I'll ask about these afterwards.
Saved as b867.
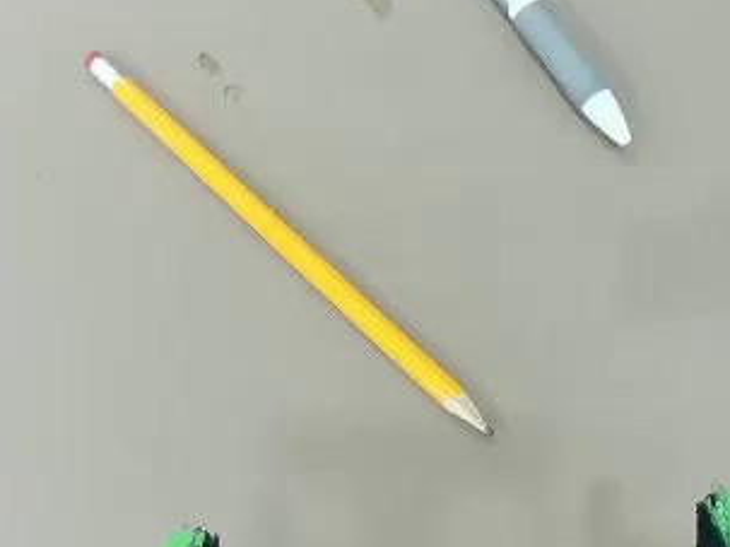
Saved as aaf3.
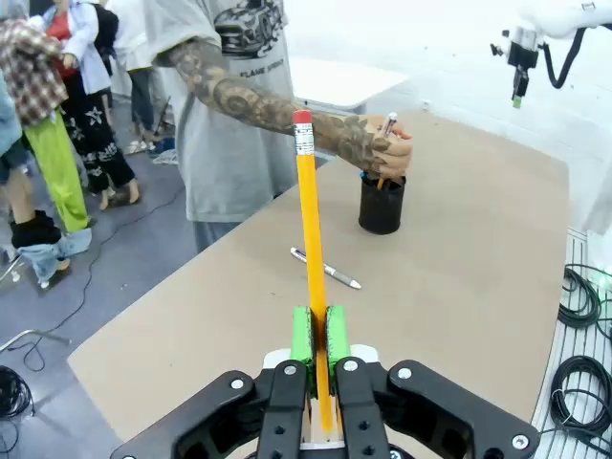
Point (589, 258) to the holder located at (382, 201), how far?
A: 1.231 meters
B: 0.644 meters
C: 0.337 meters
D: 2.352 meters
B
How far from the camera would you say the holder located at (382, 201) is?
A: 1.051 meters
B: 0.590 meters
B
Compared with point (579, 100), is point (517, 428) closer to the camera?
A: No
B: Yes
B
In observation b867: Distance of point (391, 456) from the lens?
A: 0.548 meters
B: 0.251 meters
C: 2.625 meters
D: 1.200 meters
B
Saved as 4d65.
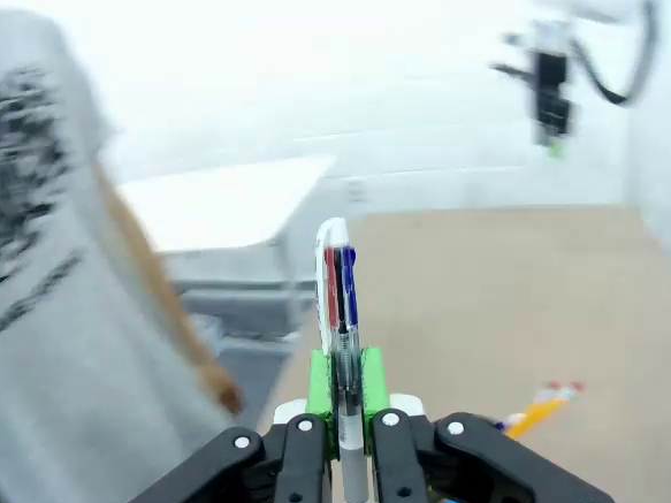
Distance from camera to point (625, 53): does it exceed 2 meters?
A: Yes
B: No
B
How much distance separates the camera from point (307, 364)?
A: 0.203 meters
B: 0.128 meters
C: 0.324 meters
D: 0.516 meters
D
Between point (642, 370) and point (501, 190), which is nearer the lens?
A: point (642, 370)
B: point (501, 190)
A
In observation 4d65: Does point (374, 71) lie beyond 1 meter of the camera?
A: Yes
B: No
A
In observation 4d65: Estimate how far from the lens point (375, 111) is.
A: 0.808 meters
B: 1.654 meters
B
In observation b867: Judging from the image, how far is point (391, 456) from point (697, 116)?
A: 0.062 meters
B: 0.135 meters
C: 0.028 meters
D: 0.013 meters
B
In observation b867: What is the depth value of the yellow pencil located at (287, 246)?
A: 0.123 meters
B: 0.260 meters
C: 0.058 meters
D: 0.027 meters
B
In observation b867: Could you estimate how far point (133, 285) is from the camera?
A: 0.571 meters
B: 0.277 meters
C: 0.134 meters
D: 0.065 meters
B
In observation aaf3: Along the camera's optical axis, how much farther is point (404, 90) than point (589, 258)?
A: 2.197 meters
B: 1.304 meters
B
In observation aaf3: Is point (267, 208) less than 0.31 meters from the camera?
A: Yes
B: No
B
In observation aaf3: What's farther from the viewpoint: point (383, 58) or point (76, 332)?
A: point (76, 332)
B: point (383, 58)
B
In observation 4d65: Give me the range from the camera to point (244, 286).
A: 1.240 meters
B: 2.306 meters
B
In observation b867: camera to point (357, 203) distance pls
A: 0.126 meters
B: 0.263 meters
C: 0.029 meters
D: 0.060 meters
B
